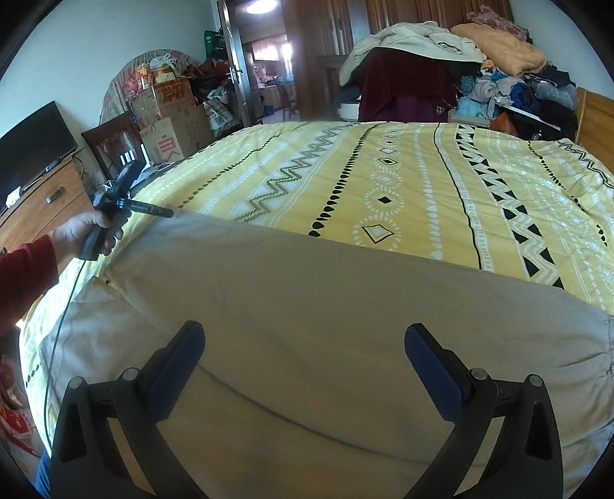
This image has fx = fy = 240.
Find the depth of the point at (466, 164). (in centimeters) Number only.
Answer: 48.7
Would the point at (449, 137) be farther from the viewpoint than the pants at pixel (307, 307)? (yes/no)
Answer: yes
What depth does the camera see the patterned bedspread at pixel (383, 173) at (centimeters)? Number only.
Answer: 44.4
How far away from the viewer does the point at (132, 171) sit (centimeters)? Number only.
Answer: 29.7
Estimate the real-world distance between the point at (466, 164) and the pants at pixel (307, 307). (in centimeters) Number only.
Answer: 58.5
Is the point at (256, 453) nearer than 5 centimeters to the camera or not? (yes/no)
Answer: no
